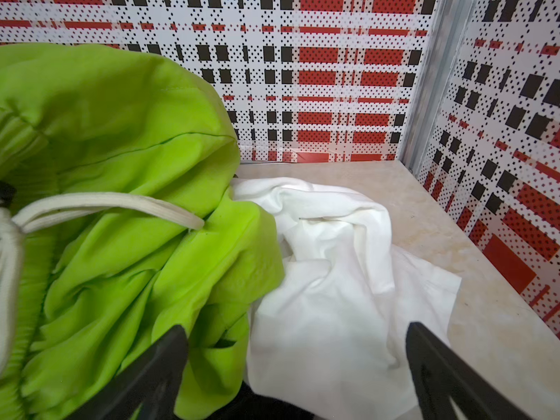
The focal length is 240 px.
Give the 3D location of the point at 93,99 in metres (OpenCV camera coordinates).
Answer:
(-0.094, -0.053, 0.127)

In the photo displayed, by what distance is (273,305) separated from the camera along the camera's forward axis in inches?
6.63

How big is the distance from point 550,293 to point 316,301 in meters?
0.28

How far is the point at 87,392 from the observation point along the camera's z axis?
0.13m

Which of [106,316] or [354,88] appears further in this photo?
[354,88]

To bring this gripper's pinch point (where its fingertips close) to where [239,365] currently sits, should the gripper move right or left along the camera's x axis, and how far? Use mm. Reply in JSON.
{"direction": "left", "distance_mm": 29}

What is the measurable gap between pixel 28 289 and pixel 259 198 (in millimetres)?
149

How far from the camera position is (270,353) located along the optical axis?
0.16 meters

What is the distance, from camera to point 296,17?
0.37 metres

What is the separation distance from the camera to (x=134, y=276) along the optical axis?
0.482ft

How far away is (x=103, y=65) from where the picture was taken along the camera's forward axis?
12.8 cm

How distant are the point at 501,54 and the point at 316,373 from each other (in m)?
0.41

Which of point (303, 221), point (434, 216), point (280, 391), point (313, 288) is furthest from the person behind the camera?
point (434, 216)

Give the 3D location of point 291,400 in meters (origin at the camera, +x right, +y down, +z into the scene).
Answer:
(0.008, 0.111, 0.149)

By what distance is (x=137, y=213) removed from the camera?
13.6cm

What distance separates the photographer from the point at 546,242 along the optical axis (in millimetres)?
239

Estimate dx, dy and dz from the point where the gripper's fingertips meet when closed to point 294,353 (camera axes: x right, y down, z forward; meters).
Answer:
(0.004, 0.046, 0.072)

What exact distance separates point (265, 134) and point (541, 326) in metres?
0.46

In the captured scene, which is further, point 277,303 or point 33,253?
point 277,303

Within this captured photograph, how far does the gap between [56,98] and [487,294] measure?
356mm

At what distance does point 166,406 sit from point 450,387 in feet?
0.31

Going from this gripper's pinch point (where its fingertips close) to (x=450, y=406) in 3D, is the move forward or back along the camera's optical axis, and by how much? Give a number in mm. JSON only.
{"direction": "back", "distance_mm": 20}

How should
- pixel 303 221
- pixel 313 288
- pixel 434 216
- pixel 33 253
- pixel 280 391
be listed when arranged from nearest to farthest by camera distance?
pixel 33 253 < pixel 280 391 < pixel 313 288 < pixel 303 221 < pixel 434 216

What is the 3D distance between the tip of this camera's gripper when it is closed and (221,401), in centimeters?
6.9

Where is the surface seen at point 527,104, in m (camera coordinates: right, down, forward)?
(0.293, -0.117, 0.251)

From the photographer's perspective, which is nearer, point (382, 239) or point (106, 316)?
point (106, 316)

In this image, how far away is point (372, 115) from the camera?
1.469ft
